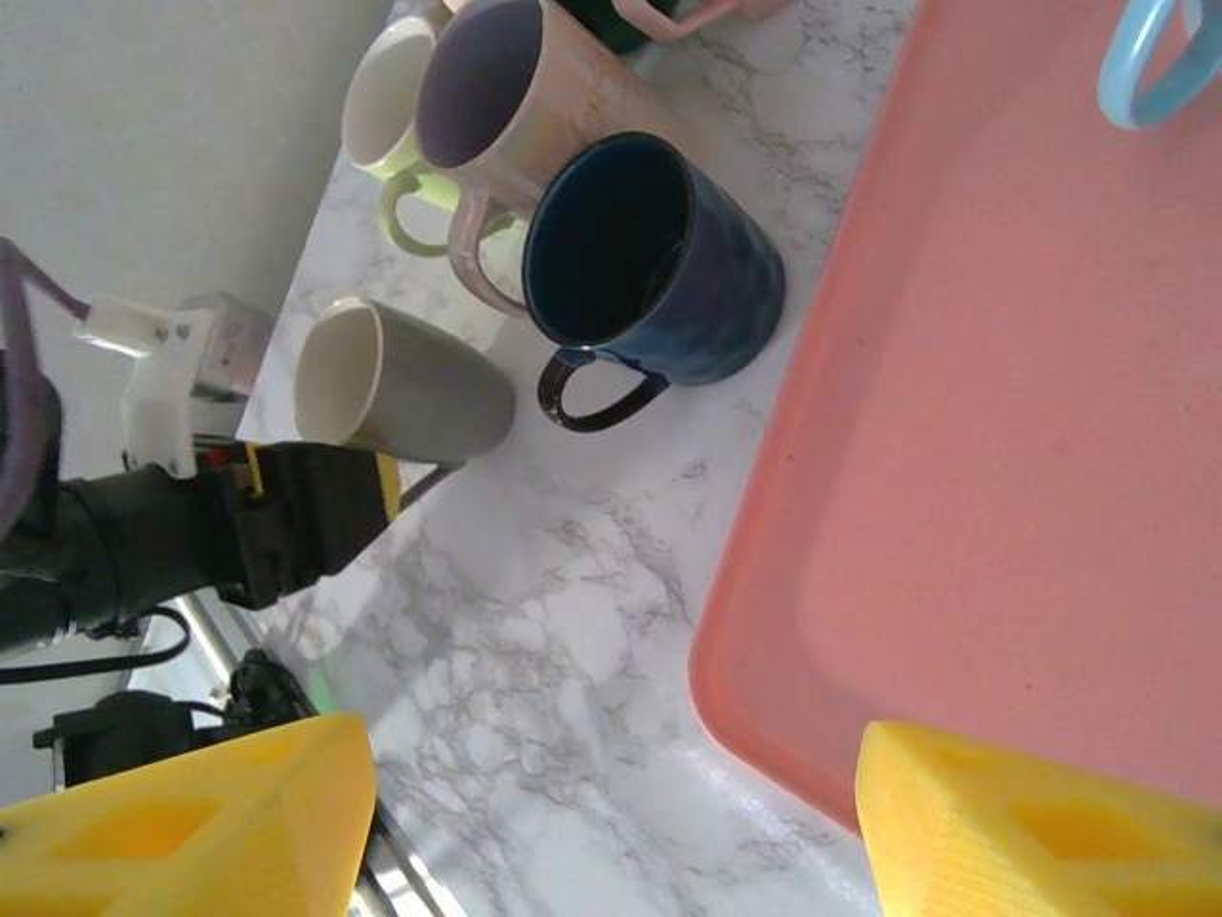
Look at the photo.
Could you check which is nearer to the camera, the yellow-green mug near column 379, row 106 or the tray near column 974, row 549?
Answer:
the tray
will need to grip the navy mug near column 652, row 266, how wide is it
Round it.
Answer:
10 cm
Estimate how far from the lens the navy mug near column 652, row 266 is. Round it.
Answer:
38 cm
